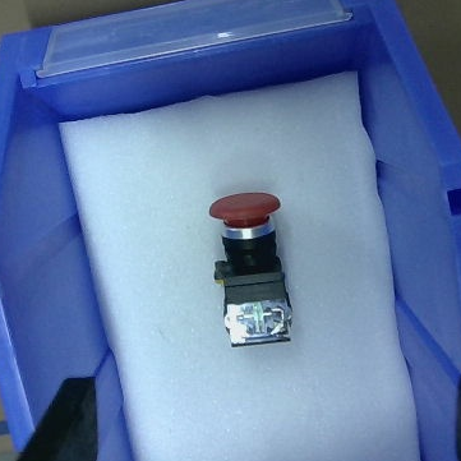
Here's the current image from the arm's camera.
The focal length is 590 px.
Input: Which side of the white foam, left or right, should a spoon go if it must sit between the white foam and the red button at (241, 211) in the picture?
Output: left
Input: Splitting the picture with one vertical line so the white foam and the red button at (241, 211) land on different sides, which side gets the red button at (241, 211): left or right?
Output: left
